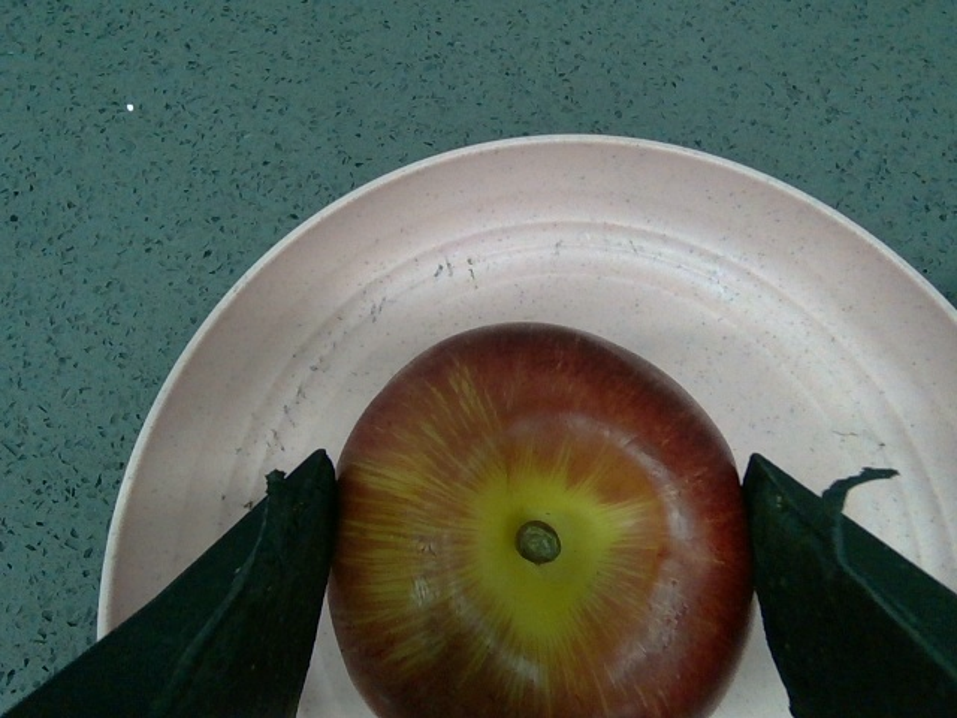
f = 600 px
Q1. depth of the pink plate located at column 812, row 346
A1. Around 170 millimetres

